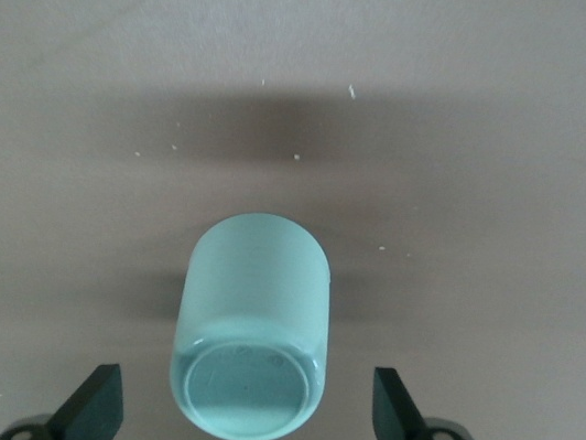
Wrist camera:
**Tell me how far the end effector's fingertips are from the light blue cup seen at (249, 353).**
~2.5 centimetres

